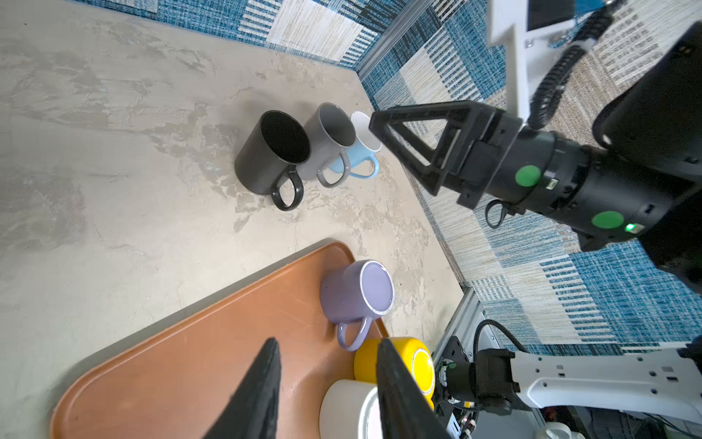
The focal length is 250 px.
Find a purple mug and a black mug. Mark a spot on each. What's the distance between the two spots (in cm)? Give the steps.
Purple mug: pixel (357, 295), depth: about 34.1 cm
Black mug: pixel (259, 172), depth: about 35.2 cm
Difference across the image: about 21.1 cm
Depth difference = 35.2 - 34.1 = 1.1 cm
Total distance = sqrt(difference across the image^2 + depth difference^2) = sqrt(21.1^2 + 1.1^2) = 21.1 cm
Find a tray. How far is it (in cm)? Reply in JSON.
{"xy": [157, 392], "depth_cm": 24.1}
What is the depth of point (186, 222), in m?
0.314
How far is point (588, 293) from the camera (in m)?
0.569
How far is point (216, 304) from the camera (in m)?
0.294
